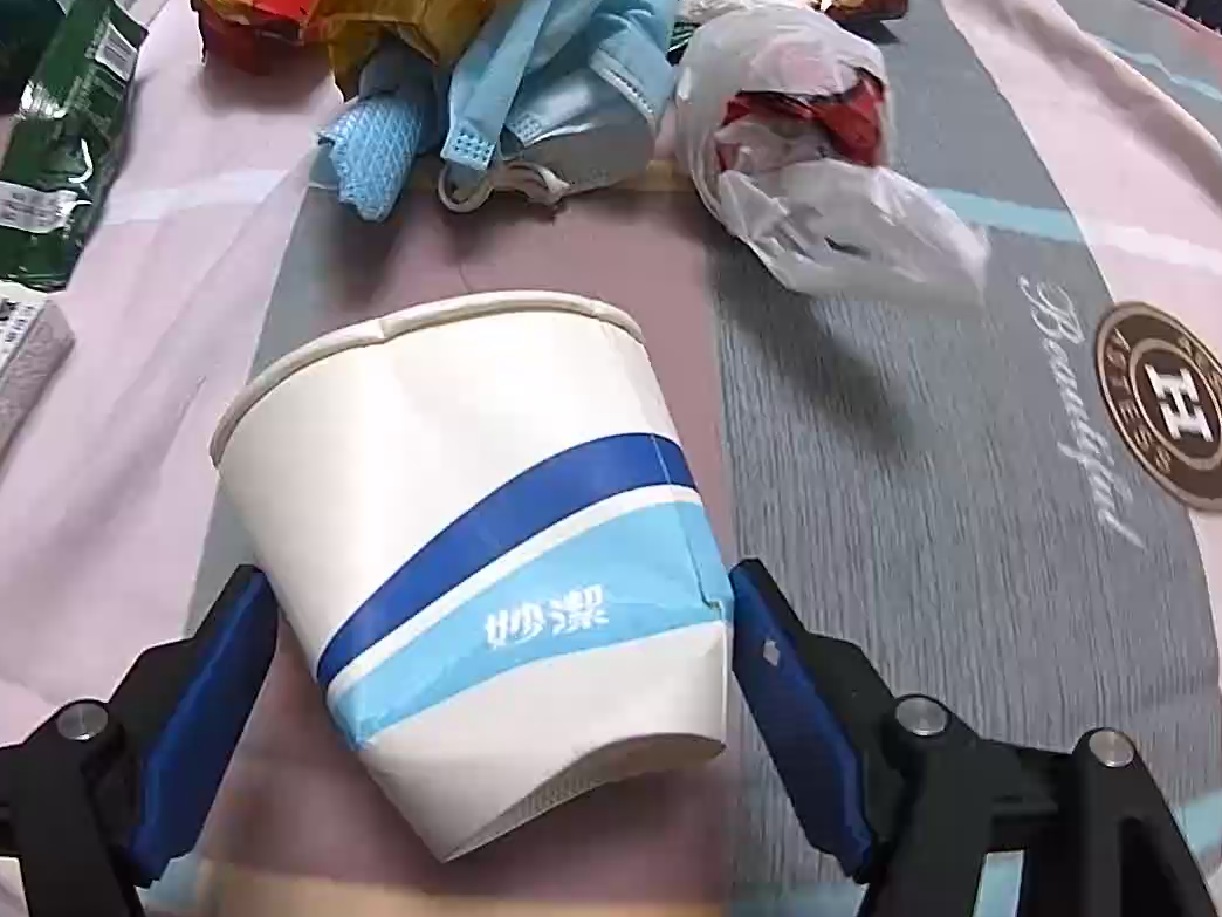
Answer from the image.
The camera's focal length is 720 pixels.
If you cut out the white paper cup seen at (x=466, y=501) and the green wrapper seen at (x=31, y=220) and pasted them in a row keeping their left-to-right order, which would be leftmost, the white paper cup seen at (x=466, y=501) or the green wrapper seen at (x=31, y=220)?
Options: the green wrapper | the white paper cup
the green wrapper
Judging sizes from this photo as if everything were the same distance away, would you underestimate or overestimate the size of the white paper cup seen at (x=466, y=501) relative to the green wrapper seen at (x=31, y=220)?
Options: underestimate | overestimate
overestimate
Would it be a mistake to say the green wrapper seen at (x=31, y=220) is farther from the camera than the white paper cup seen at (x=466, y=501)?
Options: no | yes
no
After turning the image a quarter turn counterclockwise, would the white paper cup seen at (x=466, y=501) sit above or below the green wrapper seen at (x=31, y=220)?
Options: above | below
above
